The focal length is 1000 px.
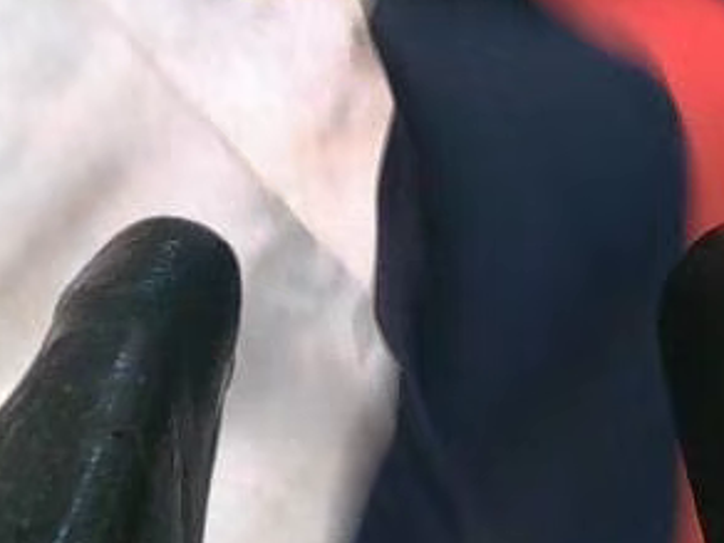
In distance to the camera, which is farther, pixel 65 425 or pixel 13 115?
pixel 13 115

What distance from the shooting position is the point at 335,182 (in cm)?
92.4

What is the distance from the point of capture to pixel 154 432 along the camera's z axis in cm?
6.8

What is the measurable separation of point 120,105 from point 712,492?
909 mm

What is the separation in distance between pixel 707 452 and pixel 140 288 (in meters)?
0.052

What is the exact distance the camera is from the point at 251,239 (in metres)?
0.897

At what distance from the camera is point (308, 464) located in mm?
827

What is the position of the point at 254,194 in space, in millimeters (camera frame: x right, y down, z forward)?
(-96, -71, 913)

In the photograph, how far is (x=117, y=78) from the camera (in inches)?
37.43

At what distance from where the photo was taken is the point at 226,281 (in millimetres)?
100

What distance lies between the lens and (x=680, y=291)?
0.095 metres

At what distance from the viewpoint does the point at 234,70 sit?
96.3 cm

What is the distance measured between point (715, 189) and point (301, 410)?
73.6 cm

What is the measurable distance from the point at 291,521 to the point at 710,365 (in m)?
0.751

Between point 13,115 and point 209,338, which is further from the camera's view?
point 13,115

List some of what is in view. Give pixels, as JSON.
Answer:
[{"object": "blurred garment", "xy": [566, 266]}]

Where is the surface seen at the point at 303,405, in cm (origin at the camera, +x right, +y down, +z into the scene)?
(-4.7, 11.3, 84.6)
